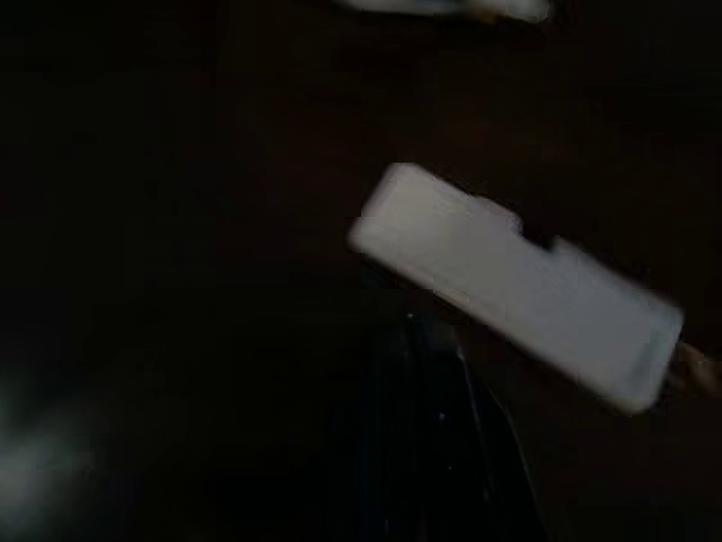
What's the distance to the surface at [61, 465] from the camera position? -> Approximately 0.101 meters.
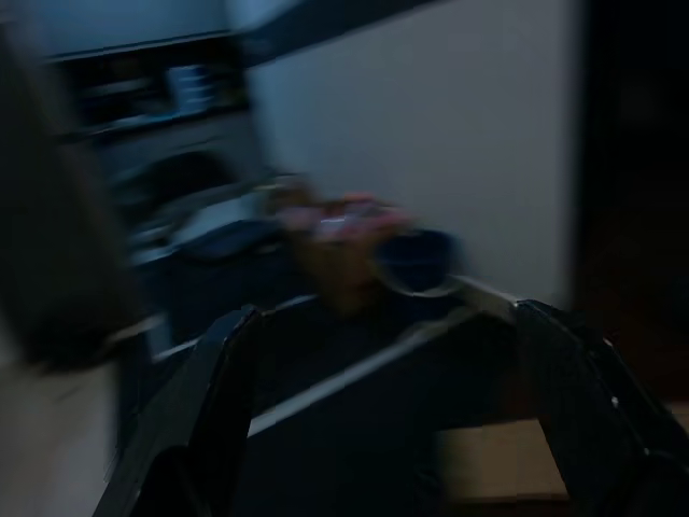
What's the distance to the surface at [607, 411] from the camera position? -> Approximately 0.071 meters.
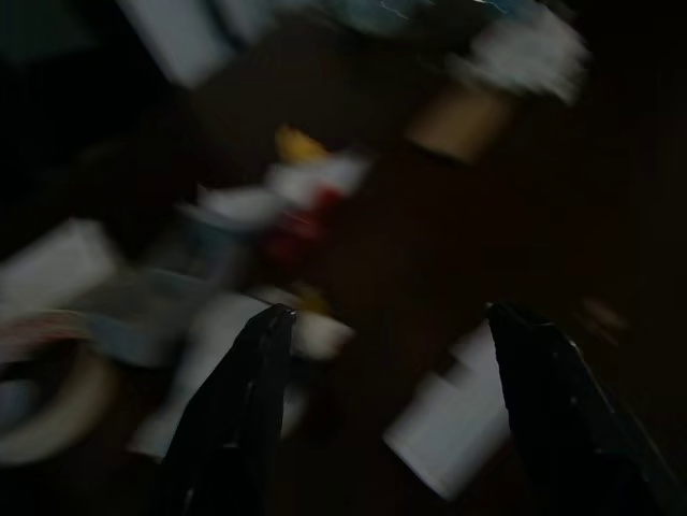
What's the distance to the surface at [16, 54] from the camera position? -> Approximately 0.790 meters.
